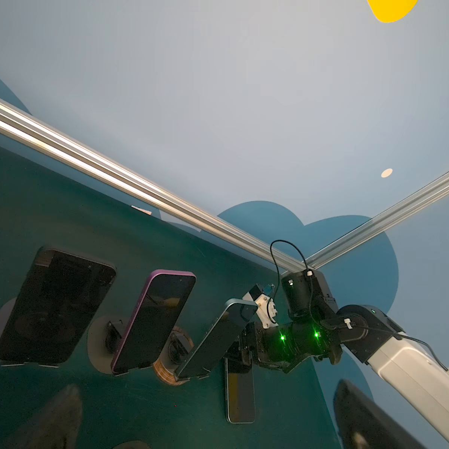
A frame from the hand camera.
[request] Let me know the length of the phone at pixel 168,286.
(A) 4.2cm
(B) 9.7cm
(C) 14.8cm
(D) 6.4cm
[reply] C
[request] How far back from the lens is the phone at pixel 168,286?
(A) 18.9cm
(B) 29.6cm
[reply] B
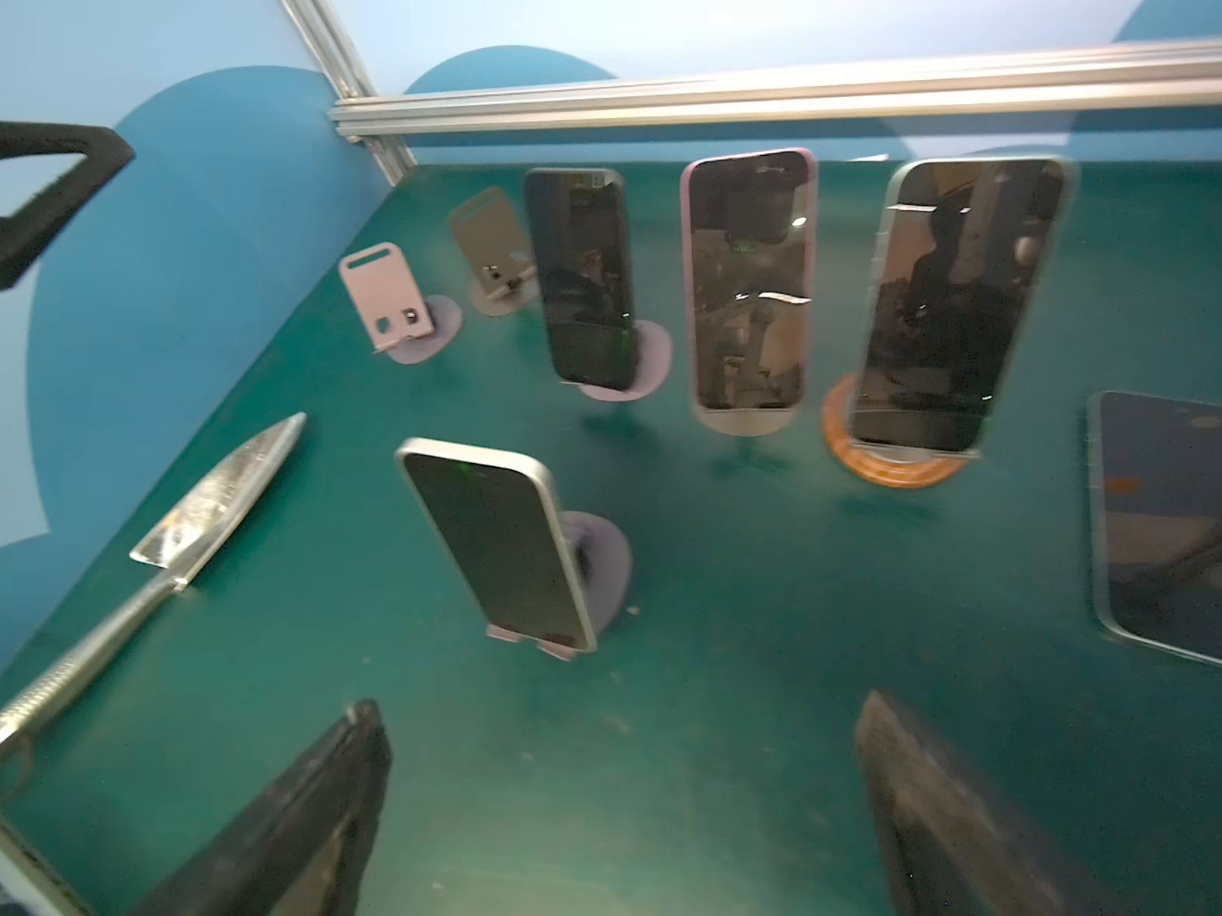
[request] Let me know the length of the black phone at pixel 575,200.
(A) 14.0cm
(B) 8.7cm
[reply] A
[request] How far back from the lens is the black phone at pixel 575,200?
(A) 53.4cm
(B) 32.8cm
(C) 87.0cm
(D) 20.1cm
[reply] B
